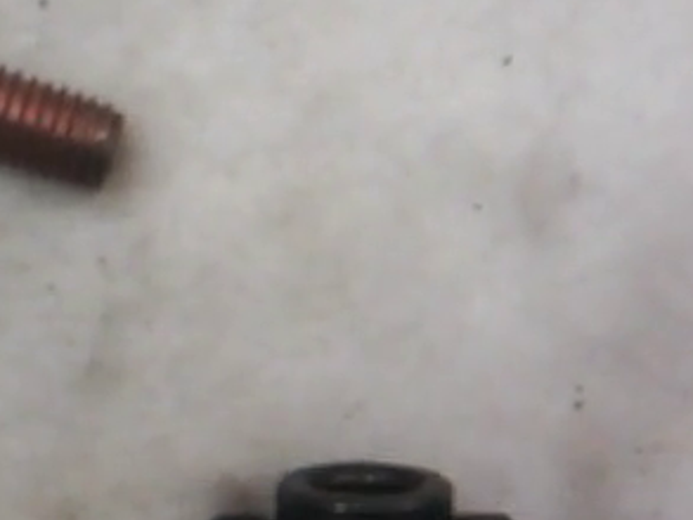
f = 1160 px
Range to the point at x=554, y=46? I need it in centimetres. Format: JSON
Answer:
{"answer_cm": 12.4}
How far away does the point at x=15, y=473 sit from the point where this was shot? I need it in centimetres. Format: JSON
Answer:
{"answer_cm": 11.8}
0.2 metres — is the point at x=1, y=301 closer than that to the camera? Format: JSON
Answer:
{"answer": true}
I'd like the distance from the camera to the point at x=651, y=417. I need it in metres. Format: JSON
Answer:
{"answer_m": 0.128}
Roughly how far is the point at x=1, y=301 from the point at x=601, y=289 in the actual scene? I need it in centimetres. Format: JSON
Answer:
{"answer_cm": 6.3}
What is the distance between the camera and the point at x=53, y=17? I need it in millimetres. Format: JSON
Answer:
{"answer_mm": 116}
